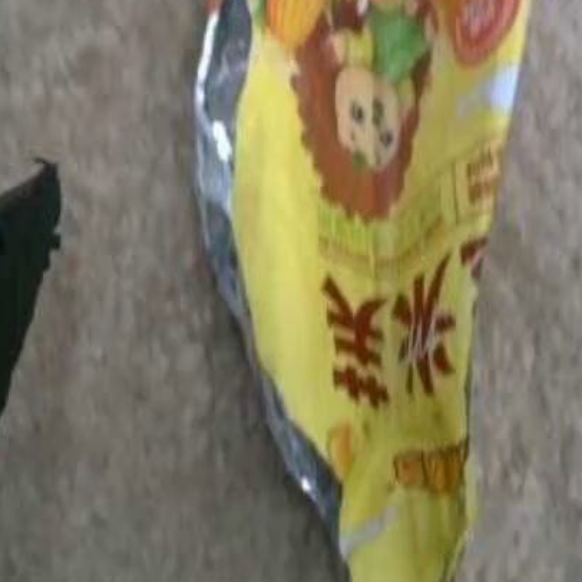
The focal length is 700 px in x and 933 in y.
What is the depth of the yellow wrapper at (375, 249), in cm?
15.2
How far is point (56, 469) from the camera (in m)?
0.152
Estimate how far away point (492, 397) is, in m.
0.173
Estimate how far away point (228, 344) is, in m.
0.168
